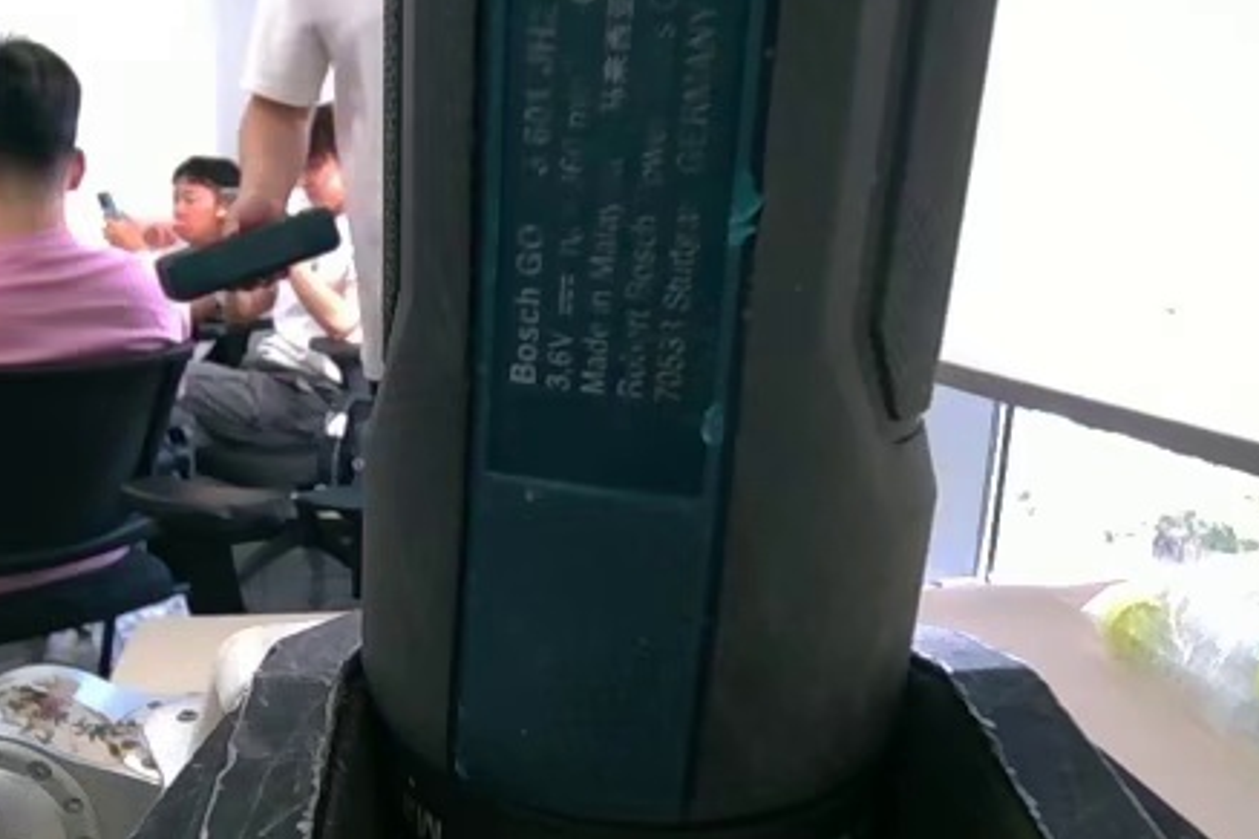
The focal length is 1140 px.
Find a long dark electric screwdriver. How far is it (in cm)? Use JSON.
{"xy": [690, 53], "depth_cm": 5.7}
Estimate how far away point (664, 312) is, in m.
0.060
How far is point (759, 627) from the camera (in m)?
0.065
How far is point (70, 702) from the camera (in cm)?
30.6
